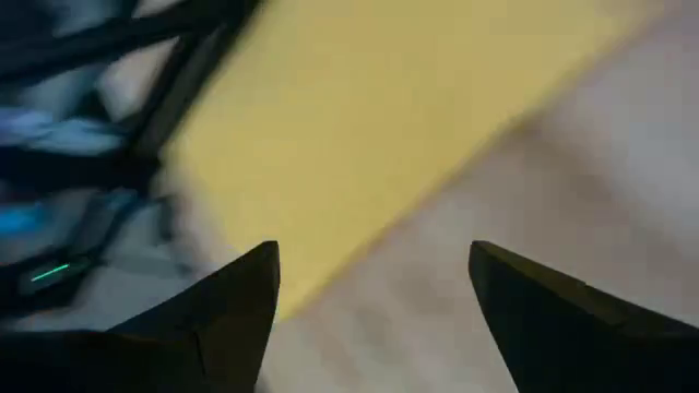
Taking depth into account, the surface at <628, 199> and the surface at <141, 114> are 451 mm apart.
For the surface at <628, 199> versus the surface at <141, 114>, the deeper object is the surface at <141, 114>.
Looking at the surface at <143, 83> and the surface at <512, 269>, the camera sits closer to the surface at <512, 269>.
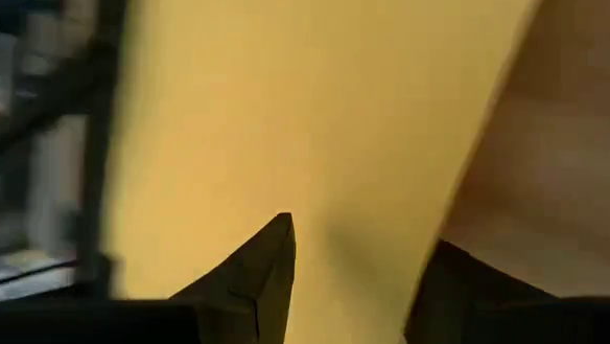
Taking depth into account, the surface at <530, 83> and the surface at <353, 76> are 52 mm apart.
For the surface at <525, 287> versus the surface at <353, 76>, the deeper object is the surface at <353, 76>.
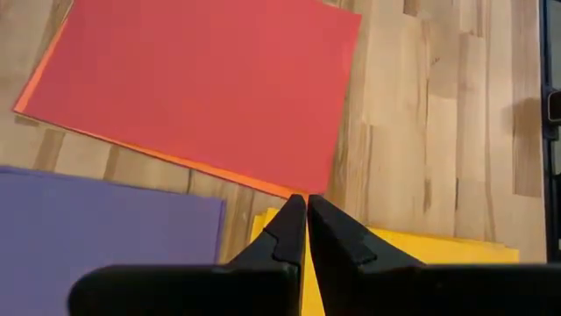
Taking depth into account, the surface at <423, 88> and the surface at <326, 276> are 366 mm apart.
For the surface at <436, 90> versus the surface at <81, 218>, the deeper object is the surface at <436, 90>.
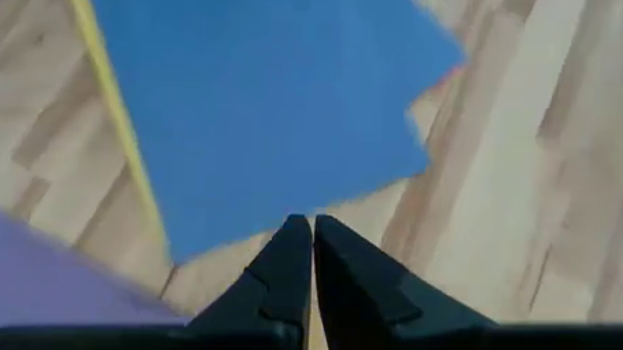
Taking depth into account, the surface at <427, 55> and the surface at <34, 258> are 382 mm apart.
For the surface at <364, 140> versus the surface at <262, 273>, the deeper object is the surface at <364, 140>.
